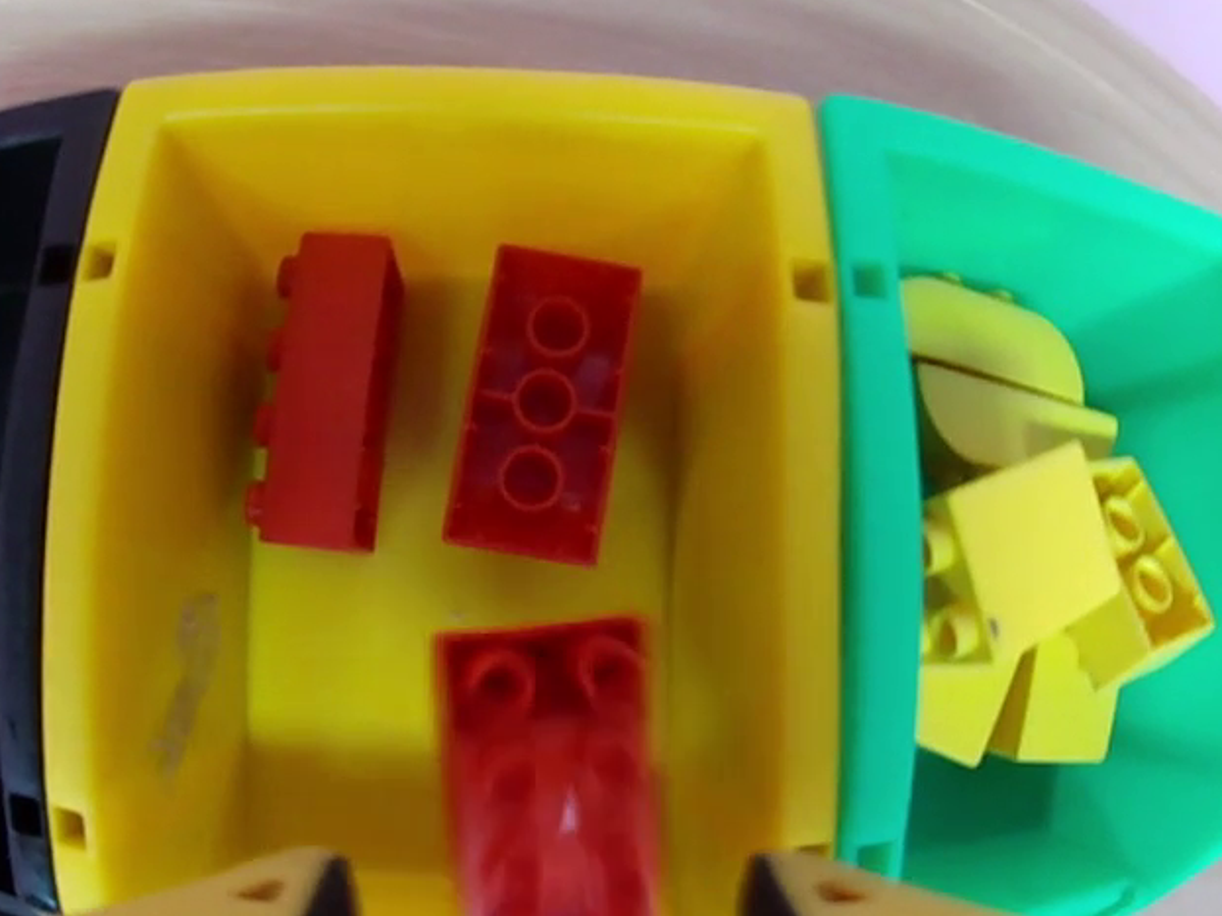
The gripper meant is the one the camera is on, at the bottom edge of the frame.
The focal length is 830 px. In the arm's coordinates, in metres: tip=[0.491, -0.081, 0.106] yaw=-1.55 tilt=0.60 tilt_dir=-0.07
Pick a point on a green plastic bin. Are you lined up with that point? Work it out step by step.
Green plastic bin: pixel (1148, 279)
Going straight down, the gripper lands at: (537, 789)
Offset right in the image ~ 0.142 m
Offset up in the image ~ 0.102 m
Image right, in the arm's axes = (cos(yaw), sin(yaw)) = (cos(-1.55), sin(-1.55)) = (0.021, -1.000)
Image up, in the arm's axes = (-sin(yaw), cos(yaw)) = (1.000, 0.021)
Move = offset right * image right + offset up * image up = 0.142 * (0.021, -1.000) + 0.102 * (1.000, 0.021) = (0.105, -0.140) m
Goal = tip + move = (0.491, -0.081) + (0.105, -0.140) = (0.596, -0.221) m
Distance to move = sqrt(0.105**2 + (-0.140)**2) = 0.175 m
Lined up (within 0.02 m)? 0.175 >= 0.02, so no
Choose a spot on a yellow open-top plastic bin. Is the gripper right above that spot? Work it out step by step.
Yellow open-top plastic bin: pixel (244, 689)
Going straight down, the gripper lands at: (537, 789)
Offset right in the image ~ -0.065 m
Offset up in the image ~ 0.011 m
Image right, in the arm's axes = (cos(yaw), sin(yaw)) = (cos(-1.55), sin(-1.55)) = (0.021, -1.000)
Image up, in the arm's axes = (-sin(yaw), cos(yaw)) = (1.000, 0.021)
Move = offset right * image right + offset up * image up = -0.065 * (0.021, -1.000) + 0.011 * (1.000, 0.021) = (0.010, 0.065) m
Goal = tip + move = (0.491, -0.081) + (0.010, 0.065) = (0.501, -0.016) m
Distance to move = sqrt(0.010**2 + 0.065**2) = 0.066 m
Lined up (within 0.02 m)? 0.066 >= 0.02, so no
